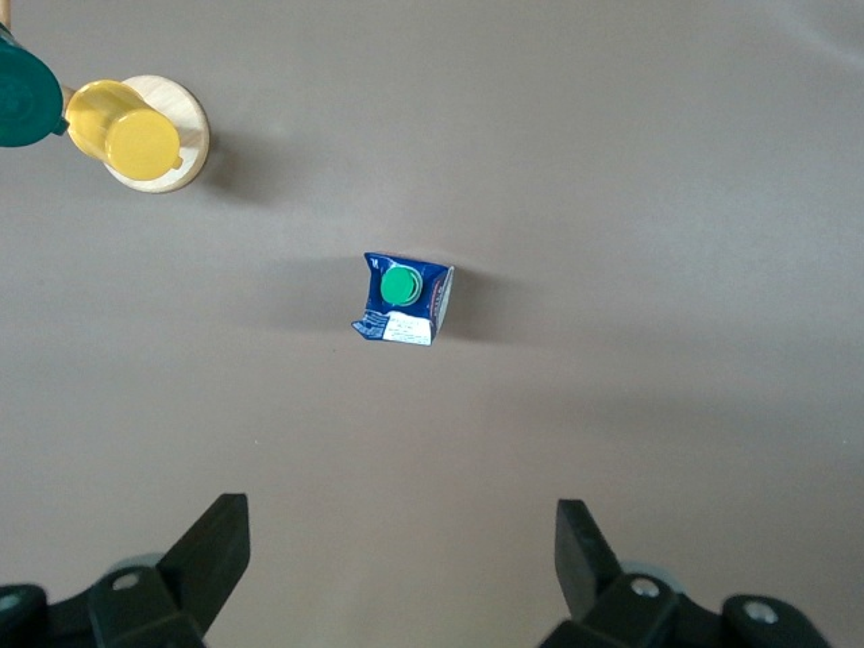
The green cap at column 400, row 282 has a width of 3.3 centimetres.
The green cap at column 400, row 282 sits 41.9 centimetres from the camera.
